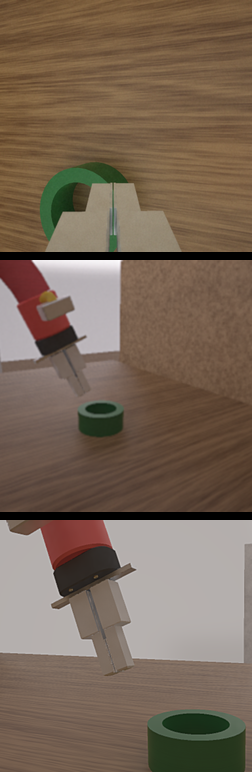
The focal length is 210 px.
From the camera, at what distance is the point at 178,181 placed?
0.257 metres

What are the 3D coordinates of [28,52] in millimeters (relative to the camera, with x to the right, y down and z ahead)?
(-155, -117, 332)

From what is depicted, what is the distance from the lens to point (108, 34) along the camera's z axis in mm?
289

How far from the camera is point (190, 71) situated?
10.03 inches

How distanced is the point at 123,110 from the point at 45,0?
214mm

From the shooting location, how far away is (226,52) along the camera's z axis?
243 millimetres

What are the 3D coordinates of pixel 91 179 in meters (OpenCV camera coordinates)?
(-0.040, 0.061, 0.240)

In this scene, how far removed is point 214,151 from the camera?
245mm

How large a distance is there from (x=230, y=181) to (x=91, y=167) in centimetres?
15.8

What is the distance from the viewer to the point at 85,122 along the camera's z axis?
29.7cm

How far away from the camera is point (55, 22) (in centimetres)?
31.7

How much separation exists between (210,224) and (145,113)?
14.8cm

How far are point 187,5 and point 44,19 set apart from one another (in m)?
0.209

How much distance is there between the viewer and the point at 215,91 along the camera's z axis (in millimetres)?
246

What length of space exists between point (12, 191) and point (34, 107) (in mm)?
141

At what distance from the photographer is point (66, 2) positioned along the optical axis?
1.021 ft

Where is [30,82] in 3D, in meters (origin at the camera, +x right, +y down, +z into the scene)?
(-0.151, -0.069, 0.330)
